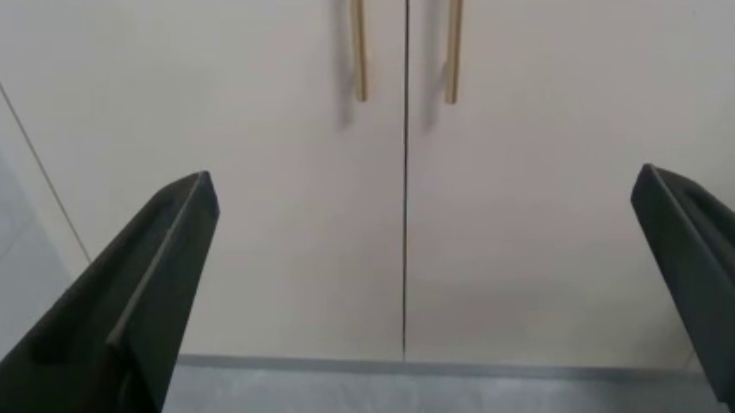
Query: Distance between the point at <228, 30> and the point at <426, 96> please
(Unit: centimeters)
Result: Roughly 19 cm.
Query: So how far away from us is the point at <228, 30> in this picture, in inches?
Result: Roughly 20 in.
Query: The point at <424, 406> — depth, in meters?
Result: Roughly 0.87 m.
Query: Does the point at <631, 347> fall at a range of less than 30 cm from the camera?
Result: No.
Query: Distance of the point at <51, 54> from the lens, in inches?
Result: Roughly 21 in.
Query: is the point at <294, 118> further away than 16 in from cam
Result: Yes.
